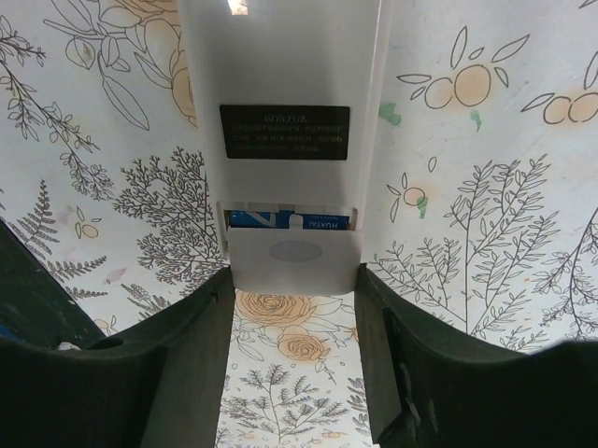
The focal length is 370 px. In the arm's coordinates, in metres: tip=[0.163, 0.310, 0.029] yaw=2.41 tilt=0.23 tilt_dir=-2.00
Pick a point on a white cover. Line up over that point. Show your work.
White cover: pixel (294, 257)
Spot straight below the gripper: (295, 275)
Offset right in the picture ≈ 0.000 m
Offset up in the picture ≈ 0.016 m
Picture right, in the arm's axes = (cos(yaw), sin(yaw)) = (cos(2.41), sin(2.41)) = (-0.744, 0.668)
Picture up, in the arm's axes = (-sin(yaw), cos(yaw)) = (-0.668, -0.744)
Move = offset right × picture right + offset up × picture up = 0.000 × (-0.744, 0.668) + 0.016 × (-0.668, -0.744) = (-0.011, -0.012) m
Goal = tip + move = (0.163, 0.310) + (-0.011, -0.012) = (0.152, 0.298) m
Distance to move = √((-0.011)² + (-0.012)²) = 0.016 m
Already lined up (within 0.02 m)? 0.016 < 0.02, so yes
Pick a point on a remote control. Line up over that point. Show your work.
Remote control: pixel (280, 75)
Spot straight below the gripper: (295, 275)
Offset right in the picture ≈ -0.004 m
Offset up in the picture ≈ 0.079 m
Picture right, in the arm's axes = (cos(yaw), sin(yaw)) = (cos(2.41), sin(2.41)) = (-0.744, 0.668)
Picture up, in the arm's axes = (-sin(yaw), cos(yaw)) = (-0.668, -0.744)
Move = offset right × picture right + offset up × picture up = -0.004 × (-0.744, 0.668) + 0.079 × (-0.668, -0.744) = (-0.050, -0.061) m
Goal = tip + move = (0.163, 0.310) + (-0.050, -0.061) = (0.113, 0.249) m
Distance to move = √((-0.050)² + (-0.061)²) = 0.079 m
Already lined up (within 0.02 m)? 0.079 ≥ 0.02, so no
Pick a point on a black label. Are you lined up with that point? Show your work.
Black label: pixel (285, 132)
Spot straight below the gripper: (295, 275)
Offset right in the picture ≈ -0.003 m
Offset up in the picture ≈ 0.063 m
Picture right, in the arm's axes = (cos(yaw), sin(yaw)) = (cos(2.41), sin(2.41)) = (-0.744, 0.668)
Picture up, in the arm's axes = (-sin(yaw), cos(yaw)) = (-0.668, -0.744)
Move = offset right × picture right + offset up × picture up = -0.003 × (-0.744, 0.668) + 0.063 × (-0.668, -0.744) = (-0.040, -0.049) m
Goal = tip + move = (0.163, 0.310) + (-0.040, -0.049) = (0.123, 0.261) m
Distance to move = √((-0.040)² + (-0.049)²) = 0.063 m
Lined up (within 0.02 m)? 0.063 ≥ 0.02, so no
